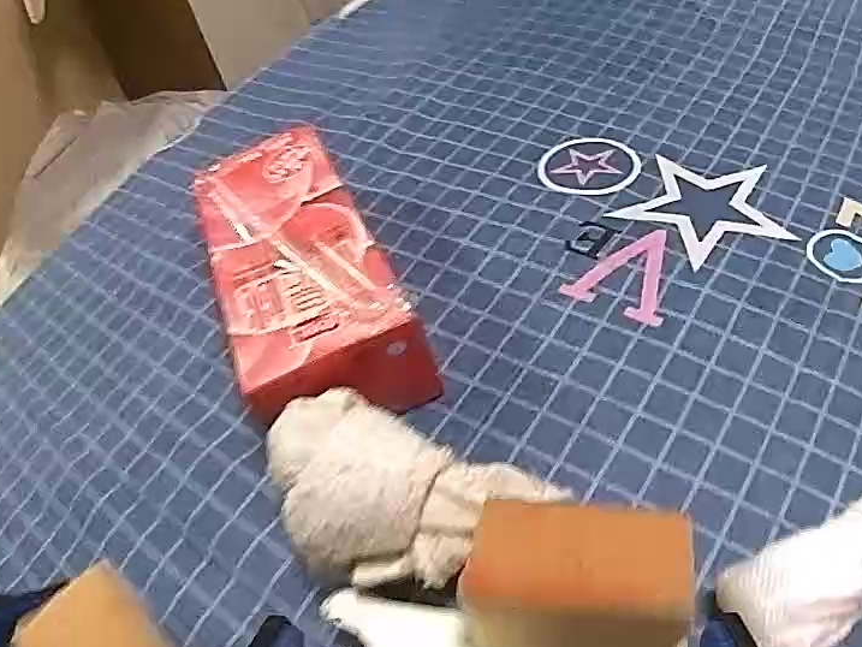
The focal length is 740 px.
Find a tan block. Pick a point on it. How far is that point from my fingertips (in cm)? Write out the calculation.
Where the fingertips would meet: at (514, 626), depth ≈ 12.9 cm
Tan block: at (565, 583), depth ≈ 15.6 cm
Ahead = object depth − fingertip depth = 15.6 − 12.9 = 2.7 cm
Right of the fingertips ≈ 1.1 cm
Down from the fingertips ≈ -0.2 cm
Straight-line distance = √(ahead² + right² + down²) = √(2.7² + 1.1² + (-0.2)²) = 2.9 cm
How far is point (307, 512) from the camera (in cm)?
18.5
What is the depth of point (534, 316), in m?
0.25
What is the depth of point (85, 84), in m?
1.22
